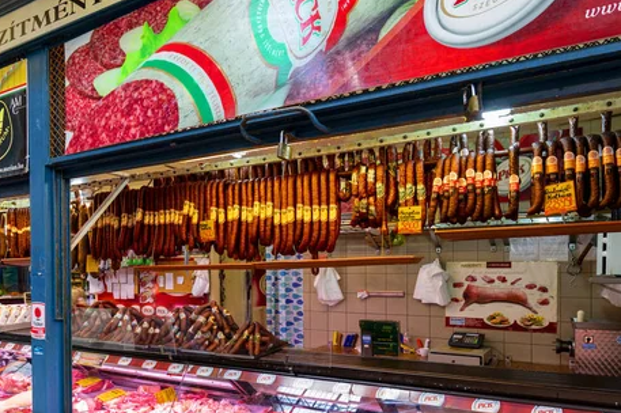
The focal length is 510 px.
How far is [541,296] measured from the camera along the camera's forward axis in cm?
747

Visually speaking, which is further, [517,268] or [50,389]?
[517,268]

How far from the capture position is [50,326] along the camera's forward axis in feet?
9.24

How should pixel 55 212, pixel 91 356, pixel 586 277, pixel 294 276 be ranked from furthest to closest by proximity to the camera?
pixel 294 276, pixel 586 277, pixel 91 356, pixel 55 212

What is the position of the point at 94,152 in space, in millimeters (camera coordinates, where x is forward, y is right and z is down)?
(2641, -1137, -283)

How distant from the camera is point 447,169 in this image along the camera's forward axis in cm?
258

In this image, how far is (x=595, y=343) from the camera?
5.69 meters

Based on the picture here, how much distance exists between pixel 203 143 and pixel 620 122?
6745mm

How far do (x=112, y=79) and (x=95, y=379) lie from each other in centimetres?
235

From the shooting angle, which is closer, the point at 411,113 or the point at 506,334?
the point at 411,113

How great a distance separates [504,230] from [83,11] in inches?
99.8

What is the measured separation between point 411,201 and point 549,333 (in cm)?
577

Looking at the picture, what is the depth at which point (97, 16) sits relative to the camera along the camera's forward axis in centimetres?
267

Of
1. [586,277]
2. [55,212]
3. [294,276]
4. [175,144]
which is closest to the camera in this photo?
[175,144]

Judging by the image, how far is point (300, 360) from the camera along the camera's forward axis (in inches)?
127

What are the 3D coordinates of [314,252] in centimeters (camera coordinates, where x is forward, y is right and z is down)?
(285, 2, 26)

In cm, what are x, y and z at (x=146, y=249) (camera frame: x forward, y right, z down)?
(336, -110, 28)

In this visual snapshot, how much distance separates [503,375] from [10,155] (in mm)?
3184

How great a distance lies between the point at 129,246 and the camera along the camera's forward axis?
3.41 m

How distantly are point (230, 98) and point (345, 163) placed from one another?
905mm

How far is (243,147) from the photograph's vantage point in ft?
7.63

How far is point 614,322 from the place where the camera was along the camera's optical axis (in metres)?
6.03

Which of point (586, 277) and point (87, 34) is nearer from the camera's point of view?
point (87, 34)
